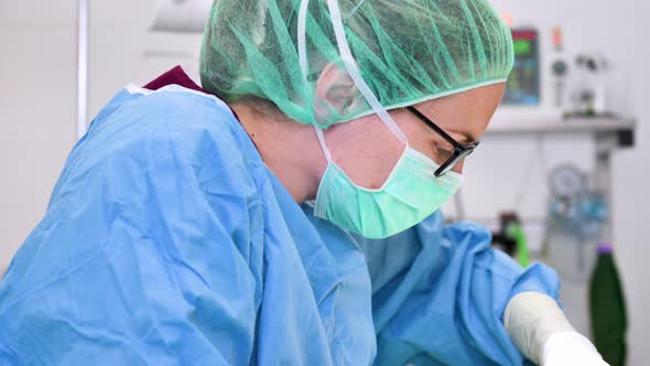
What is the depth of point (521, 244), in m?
2.889
